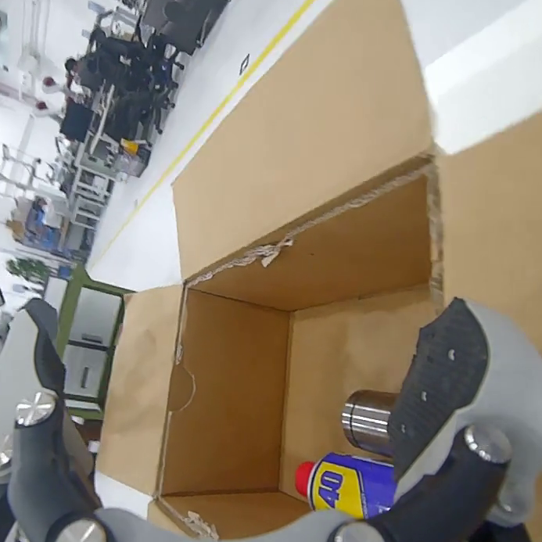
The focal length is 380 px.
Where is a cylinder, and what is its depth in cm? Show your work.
Pixel: (366, 409)
Endpoints: (366, 450), (370, 390)
Apparent span = √((370 - 366)² + (450 - 390)²) = 60 px
Actual span ≈ 4.8 cm
Depth = focal length · actual span / apparent span = 380 · 4.8 / 60 = 30.4 cm
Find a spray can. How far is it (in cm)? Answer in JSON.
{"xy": [360, 486], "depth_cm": 27.8}
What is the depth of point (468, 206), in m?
0.150
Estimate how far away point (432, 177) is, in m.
0.170
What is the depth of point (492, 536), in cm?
7.2
